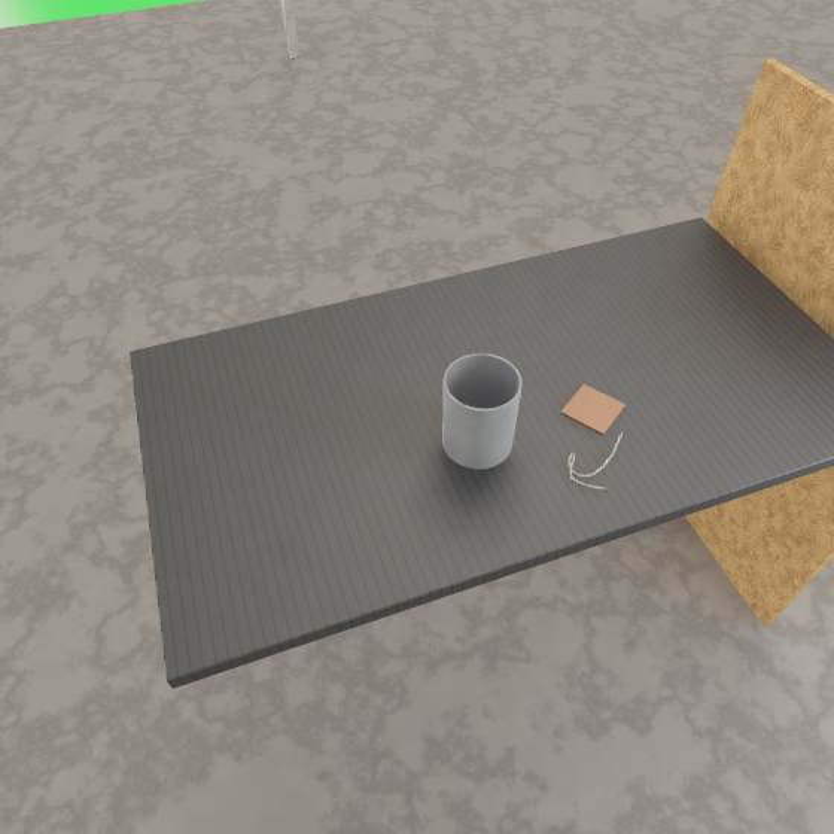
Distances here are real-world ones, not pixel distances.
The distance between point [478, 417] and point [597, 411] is 26.0 cm.
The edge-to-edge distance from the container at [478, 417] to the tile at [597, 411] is 9.3 cm.
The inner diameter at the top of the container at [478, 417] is 10.4 cm.
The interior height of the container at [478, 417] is 13.2 cm.
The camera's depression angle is 50 degrees.
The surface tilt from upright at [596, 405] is 90 degrees.
